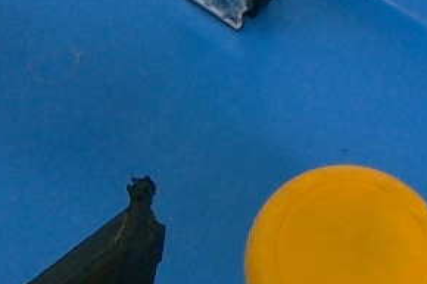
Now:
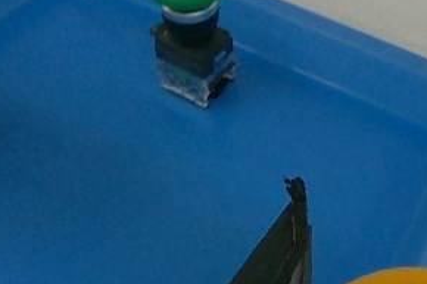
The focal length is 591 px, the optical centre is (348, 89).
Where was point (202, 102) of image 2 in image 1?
[234, 21]
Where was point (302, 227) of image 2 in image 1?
on the gripper
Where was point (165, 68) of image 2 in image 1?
out of view
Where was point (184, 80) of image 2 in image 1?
out of view
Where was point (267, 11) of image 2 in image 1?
out of view
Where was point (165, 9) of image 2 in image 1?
out of view
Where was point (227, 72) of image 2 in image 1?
out of view
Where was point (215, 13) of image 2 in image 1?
out of view
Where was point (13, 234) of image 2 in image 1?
out of view
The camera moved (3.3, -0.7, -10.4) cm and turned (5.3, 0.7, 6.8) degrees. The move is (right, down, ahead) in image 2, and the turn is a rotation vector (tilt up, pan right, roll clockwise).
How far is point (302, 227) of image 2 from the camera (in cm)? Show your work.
Match in image 1: it moves with the camera, so can't triangulate
Depth ~ 8.8 cm
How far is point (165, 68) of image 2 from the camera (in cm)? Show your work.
Match in image 1: out of view, so can't triangulate
Depth ~ 32.1 cm
